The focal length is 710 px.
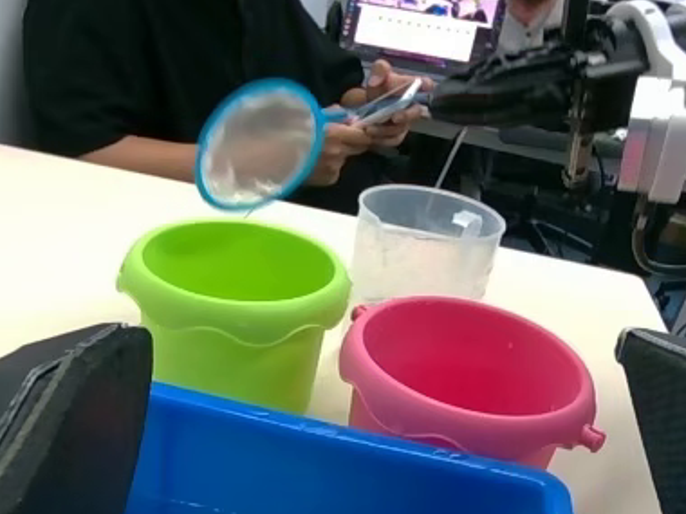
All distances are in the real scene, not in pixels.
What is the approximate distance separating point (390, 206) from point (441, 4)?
1.073 metres

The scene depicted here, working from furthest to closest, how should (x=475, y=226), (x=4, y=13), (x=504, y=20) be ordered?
(x=504, y=20) → (x=4, y=13) → (x=475, y=226)

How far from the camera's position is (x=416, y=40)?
1411 mm

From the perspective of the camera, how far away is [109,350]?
0.082m

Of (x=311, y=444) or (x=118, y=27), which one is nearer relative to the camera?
(x=311, y=444)

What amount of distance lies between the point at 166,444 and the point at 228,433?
2.6 centimetres

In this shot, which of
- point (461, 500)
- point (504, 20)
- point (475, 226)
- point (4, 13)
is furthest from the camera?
point (504, 20)

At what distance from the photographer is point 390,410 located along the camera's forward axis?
284 millimetres

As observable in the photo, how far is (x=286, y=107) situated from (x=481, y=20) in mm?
1011

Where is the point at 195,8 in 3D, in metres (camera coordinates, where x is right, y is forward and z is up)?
(-0.195, 0.963, 0.327)

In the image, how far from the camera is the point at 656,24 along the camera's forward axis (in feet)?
1.122

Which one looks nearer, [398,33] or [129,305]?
[129,305]

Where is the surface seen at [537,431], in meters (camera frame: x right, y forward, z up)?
(0.077, 0.275, -0.070)

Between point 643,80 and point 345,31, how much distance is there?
119.7cm

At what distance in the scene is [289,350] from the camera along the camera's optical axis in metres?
0.346

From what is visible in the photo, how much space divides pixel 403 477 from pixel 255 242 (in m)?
0.194

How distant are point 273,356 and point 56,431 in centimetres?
27.9

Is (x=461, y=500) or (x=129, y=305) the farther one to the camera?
(x=129, y=305)

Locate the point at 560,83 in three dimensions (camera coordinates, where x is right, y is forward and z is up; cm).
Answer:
(10.9, 35.7, 8.6)

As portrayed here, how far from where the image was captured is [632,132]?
0.996ft

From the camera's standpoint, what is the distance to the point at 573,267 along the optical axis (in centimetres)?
63.3

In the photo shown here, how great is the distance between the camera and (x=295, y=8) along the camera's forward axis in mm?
1109

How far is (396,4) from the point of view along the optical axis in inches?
55.66
